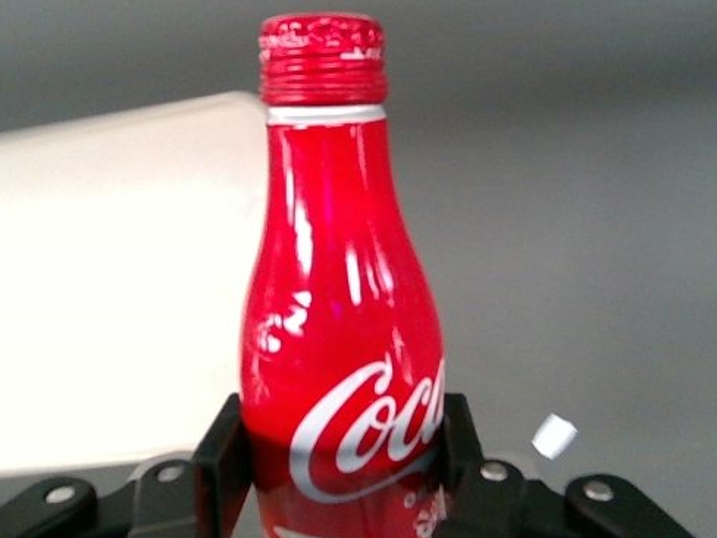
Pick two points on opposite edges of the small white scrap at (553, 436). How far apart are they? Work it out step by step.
True size ≈ 3.2 cm
Endpoints: (540, 454), (566, 420)
Size in the image = √((566 - 540)² + (454 - 420)²) = 43 px
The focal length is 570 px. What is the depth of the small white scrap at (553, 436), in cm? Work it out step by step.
Distance from the camera = focal length · true size / size in the image = 570 · 3.2 / 43 = 42.4 cm
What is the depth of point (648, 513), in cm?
9.3
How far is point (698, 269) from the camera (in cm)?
38.7
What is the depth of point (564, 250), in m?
0.398
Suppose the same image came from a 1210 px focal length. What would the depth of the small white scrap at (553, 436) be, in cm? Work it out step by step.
Distance from the camera = focal length · true size / size in the image = 1210 · 3.2 / 43 = 90.0 cm
